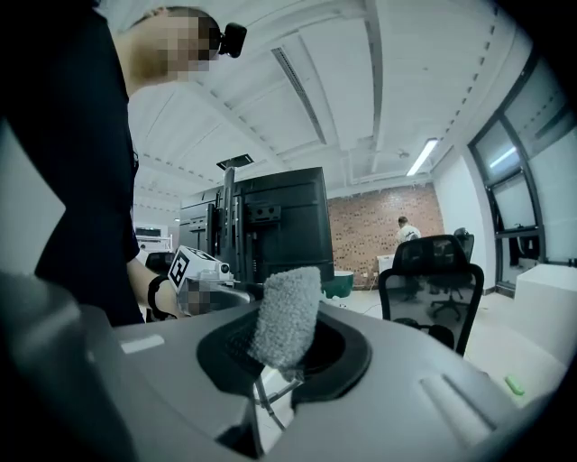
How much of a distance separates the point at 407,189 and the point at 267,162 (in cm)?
353.6

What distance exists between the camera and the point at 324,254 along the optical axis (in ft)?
2.425

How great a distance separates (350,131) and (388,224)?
2498mm

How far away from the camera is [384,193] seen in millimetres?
3053

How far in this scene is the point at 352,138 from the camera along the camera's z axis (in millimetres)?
1618

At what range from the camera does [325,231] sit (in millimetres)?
764

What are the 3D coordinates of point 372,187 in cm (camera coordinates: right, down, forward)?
(213.9, -112.7, 311.4)

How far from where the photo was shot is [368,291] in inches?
115.79

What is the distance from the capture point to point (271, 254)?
0.775 meters

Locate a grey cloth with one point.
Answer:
[289, 310]

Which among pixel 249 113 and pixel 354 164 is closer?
pixel 249 113

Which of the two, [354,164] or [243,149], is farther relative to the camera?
[354,164]

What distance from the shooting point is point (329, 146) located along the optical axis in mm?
2181

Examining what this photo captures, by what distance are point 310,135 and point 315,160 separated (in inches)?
25.14

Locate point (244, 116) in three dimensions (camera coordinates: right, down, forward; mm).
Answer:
(-618, -1557, 1486)

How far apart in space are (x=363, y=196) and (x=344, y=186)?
1.856ft

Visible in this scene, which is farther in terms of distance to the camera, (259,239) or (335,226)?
(335,226)

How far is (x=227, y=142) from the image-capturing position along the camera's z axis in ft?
6.025
